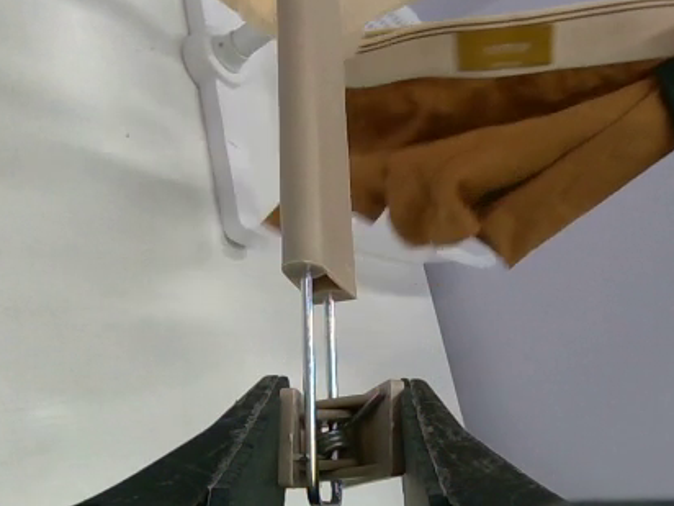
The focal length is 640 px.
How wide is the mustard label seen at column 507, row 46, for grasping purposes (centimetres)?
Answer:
2.3 centimetres.
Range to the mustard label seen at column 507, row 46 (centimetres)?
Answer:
37.2 centimetres.
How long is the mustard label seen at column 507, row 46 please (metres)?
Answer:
0.053 metres.
